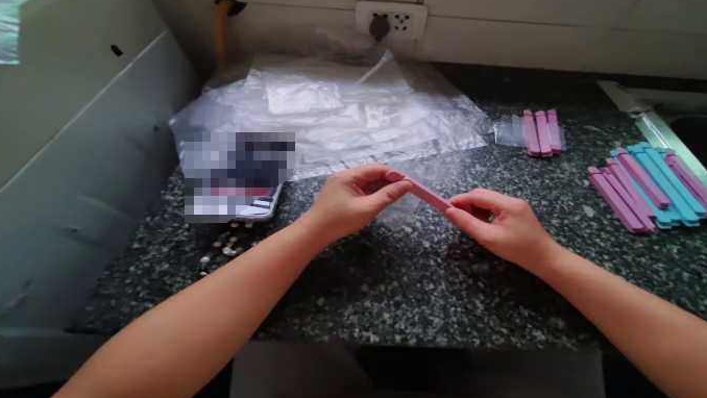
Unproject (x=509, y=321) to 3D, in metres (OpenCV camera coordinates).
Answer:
(0.145, 0.148, 0.308)

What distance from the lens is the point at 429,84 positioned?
0.532m

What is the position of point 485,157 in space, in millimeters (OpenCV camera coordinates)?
(184, -78, 433)

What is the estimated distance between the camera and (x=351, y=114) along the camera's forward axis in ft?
1.529

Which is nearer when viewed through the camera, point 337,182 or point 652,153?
point 337,182

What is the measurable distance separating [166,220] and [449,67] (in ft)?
1.856

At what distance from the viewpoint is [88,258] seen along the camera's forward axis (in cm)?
37.2

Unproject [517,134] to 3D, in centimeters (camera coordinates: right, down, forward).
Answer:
(24.6, -12.9, 45.3)

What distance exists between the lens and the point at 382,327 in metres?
0.313

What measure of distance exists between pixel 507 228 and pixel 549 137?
0.839 feet

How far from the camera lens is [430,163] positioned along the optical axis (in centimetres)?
42.7

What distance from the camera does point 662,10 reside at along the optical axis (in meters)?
0.432

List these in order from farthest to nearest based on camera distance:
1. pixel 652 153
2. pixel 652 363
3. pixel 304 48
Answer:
pixel 304 48
pixel 652 153
pixel 652 363

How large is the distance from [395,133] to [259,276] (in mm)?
299

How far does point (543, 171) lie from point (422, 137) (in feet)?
0.580

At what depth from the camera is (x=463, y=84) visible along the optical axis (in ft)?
1.770

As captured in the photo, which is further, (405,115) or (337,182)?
(405,115)

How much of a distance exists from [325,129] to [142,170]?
24.7 cm

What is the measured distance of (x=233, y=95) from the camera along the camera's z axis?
49.8 cm

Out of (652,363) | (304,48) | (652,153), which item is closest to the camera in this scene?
(652,363)

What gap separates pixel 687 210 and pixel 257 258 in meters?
0.477

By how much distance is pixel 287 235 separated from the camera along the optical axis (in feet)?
0.966
